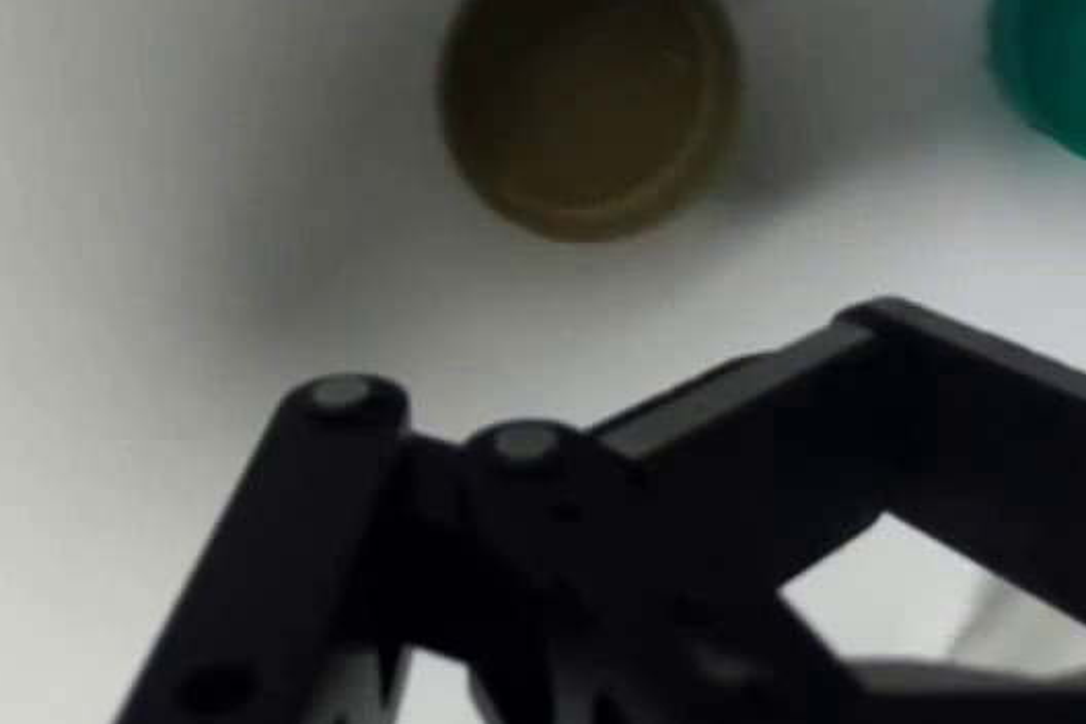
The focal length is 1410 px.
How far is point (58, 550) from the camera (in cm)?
19.0
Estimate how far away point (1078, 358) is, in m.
0.21
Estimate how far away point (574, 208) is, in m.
0.19
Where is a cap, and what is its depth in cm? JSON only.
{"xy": [587, 85], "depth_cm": 18.7}
